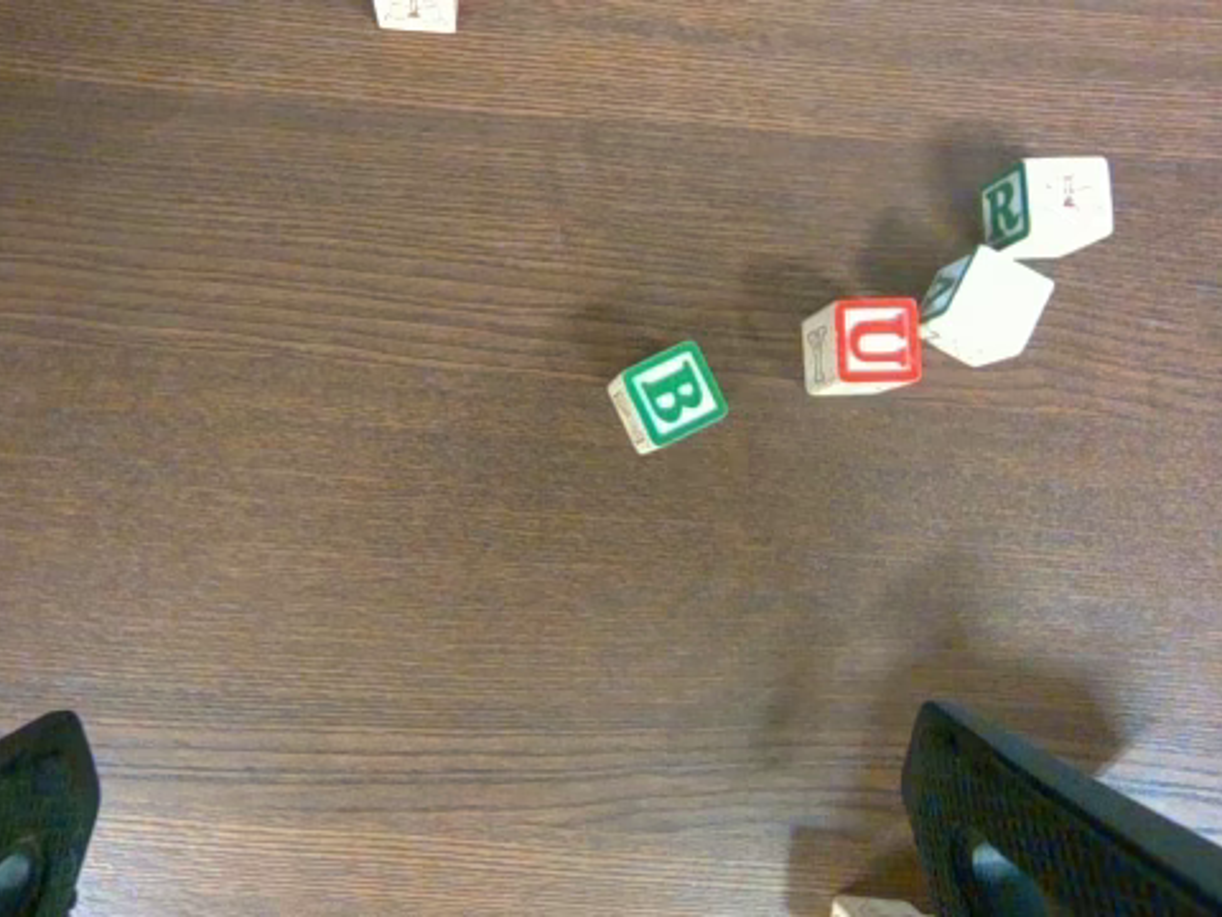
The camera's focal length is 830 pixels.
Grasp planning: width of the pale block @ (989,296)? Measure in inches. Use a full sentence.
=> The pale block @ (989,296) is roughly 1.5 in across.
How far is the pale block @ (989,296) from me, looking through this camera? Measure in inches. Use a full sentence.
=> Seen from the camera, the pale block @ (989,296) lies at a depth of 11.7 in.
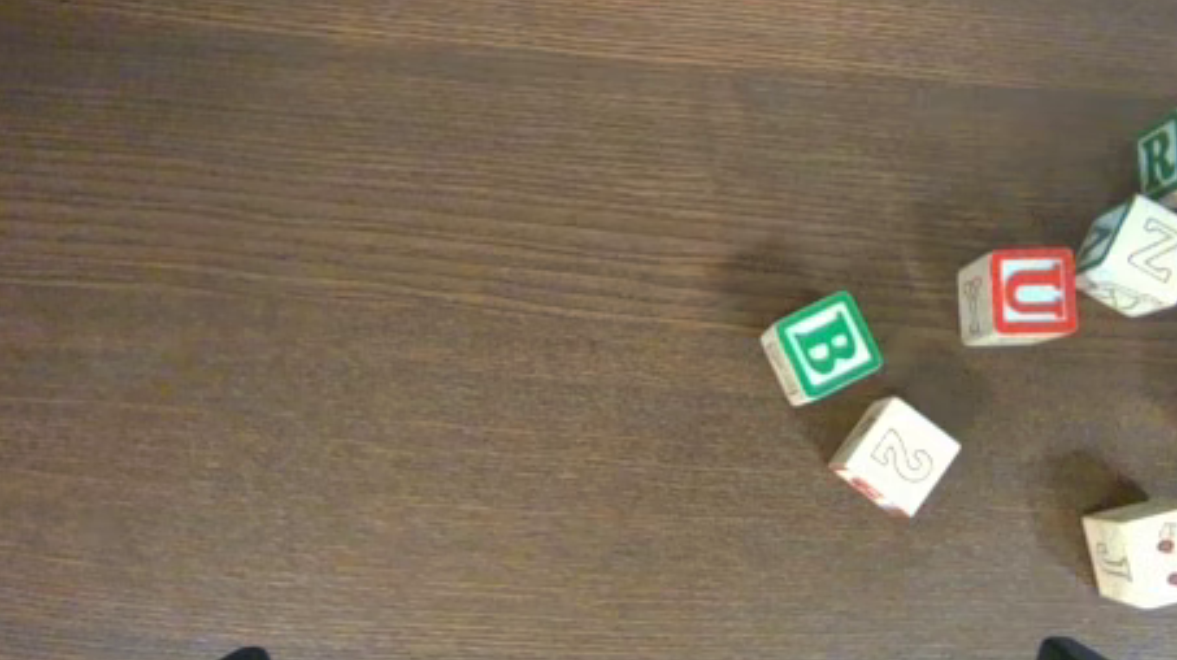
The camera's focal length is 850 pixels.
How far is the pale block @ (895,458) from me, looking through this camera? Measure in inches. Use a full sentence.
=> Seen from the camera, the pale block @ (895,458) lies at a depth of 11.5 in.
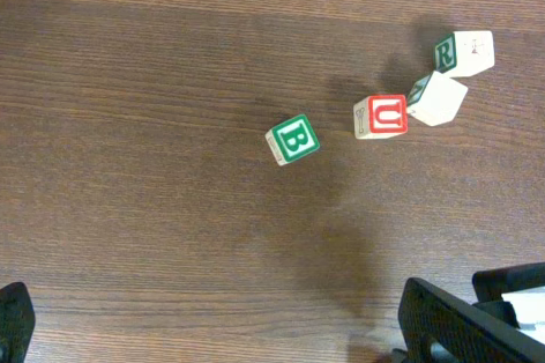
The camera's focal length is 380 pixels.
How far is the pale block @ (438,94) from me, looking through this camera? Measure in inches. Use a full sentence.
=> Seen from the camera, the pale block @ (438,94) lies at a depth of 11.7 in.
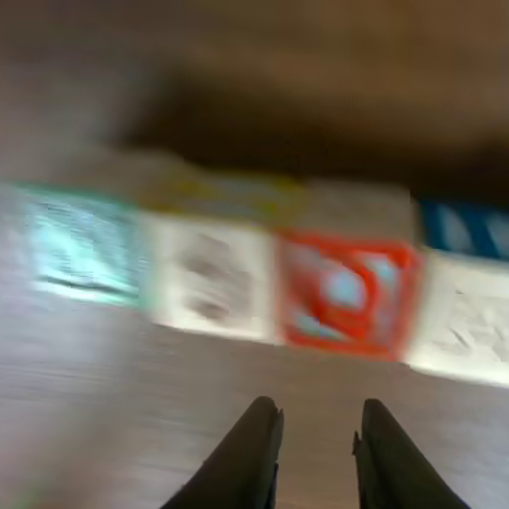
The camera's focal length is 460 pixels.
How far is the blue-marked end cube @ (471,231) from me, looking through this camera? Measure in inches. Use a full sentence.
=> Seen from the camera, the blue-marked end cube @ (471,231) lies at a depth of 4.2 in.
